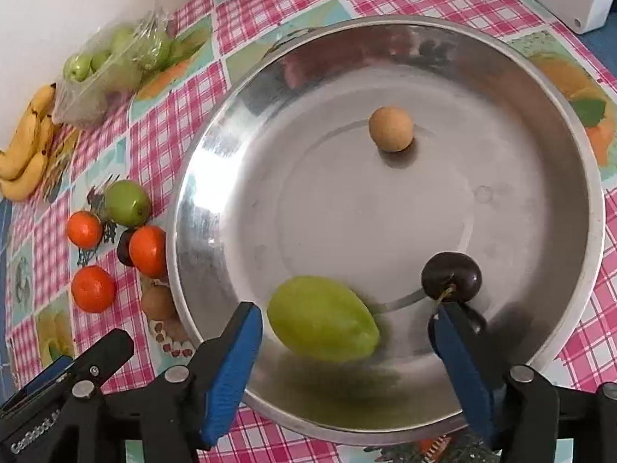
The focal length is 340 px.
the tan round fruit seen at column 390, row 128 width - 25 mm
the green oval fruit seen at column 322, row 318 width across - 50 mm
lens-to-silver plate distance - 142 mm
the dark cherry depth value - 141 mm
